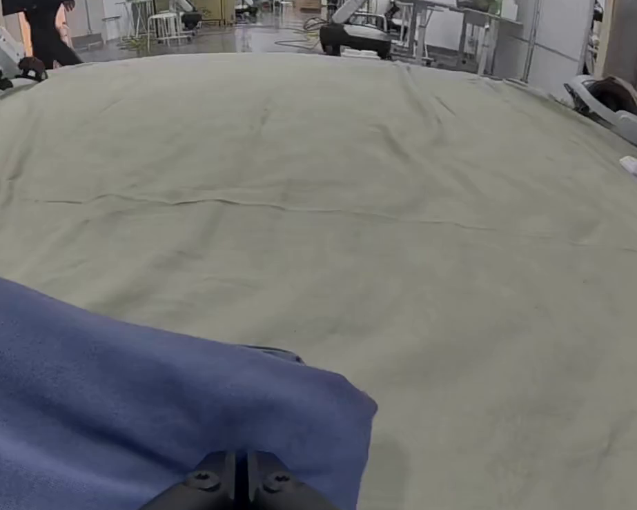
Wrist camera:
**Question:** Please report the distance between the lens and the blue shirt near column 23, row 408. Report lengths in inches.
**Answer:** 3.6 inches

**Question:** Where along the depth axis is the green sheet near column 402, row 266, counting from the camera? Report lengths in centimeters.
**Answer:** 22.1 centimeters

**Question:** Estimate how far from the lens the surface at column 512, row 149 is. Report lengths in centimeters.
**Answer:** 43.3 centimeters

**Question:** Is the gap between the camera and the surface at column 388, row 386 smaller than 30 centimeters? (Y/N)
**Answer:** Y

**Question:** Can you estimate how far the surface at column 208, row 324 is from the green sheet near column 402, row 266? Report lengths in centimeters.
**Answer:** 11.3 centimeters

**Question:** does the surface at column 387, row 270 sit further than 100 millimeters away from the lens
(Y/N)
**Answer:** Y

